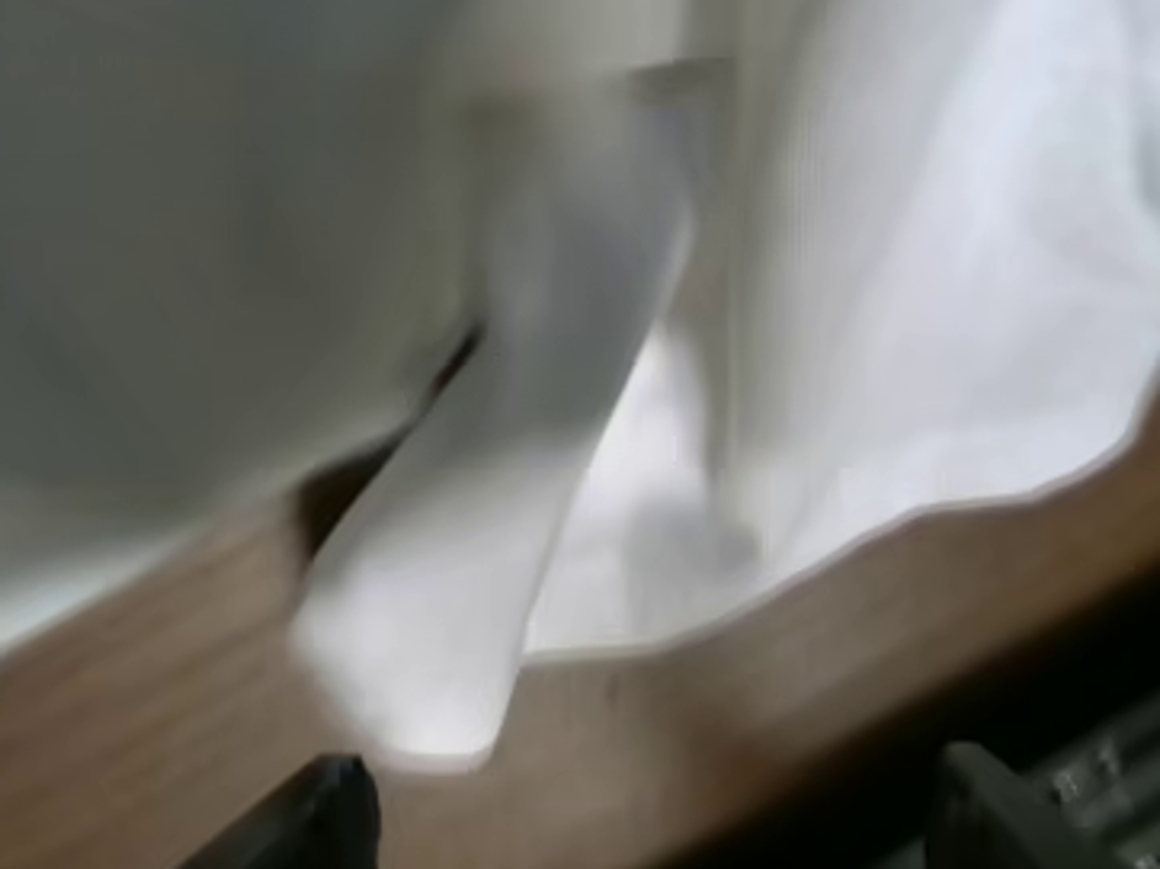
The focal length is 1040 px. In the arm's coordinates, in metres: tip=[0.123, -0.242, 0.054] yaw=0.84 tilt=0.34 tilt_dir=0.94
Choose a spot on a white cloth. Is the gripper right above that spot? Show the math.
White cloth: pixel (104, 142)
Where the gripper would land: (486, 512)
Error right in the picture ≈ -0.040 m
Error up in the picture ≈ 0.052 m
Picture right, in the arm's axes = (cos(yaw), sin(yaw)) = (cos(0.84), sin(0.84)) = (0.667, 0.745)
Picture up, in the arm's axes = (-sin(yaw), cos(yaw)) = (-0.745, 0.667)
Move = error right × picture right + error up × picture up = -0.040 × (0.667, 0.745) + 0.052 × (-0.745, 0.667) = (-0.065, 0.005) m
New position = tip + move = (0.123, -0.242) + (-0.065, 0.005) = (0.058, -0.237) m
Length of the move = √((-0.065)² + 0.005²) = 0.065 m
Lined up (within 0.02 m)? 0.065 ≥ 0.02, so no
